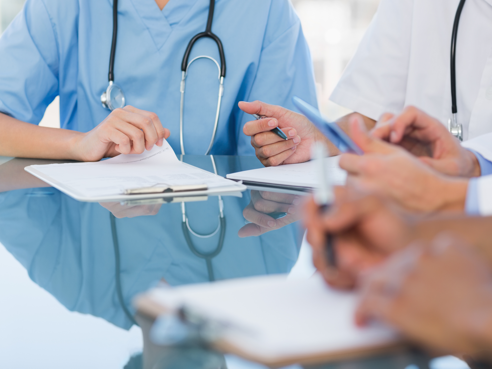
By my estimate, the clipboard at (x=274, y=317) is 71.8 centimetres from the camera.
Looking at the blue pen at (x=324, y=195) and the blue shirt cuff at (x=472, y=197), what sits nearer the lens is the blue pen.
From the lens, the metal clipboard clip at (x=165, y=189) is about 124.8 centimetres away.
Of the two, the point at (x=449, y=147) and the point at (x=14, y=82), the one nearest the camera is the point at (x=449, y=147).
The distance of the blue pen at (x=324, y=195) from the blue shirt cuff at (x=472, y=197) is about 22.8 centimetres.
The camera's distance to the point at (x=341, y=292) comes out to 77.0 centimetres.
The segment joining the clipboard at (x=274, y=317) and the metal clipboard clip at (x=165, y=189) has a length of 56.9 centimetres.
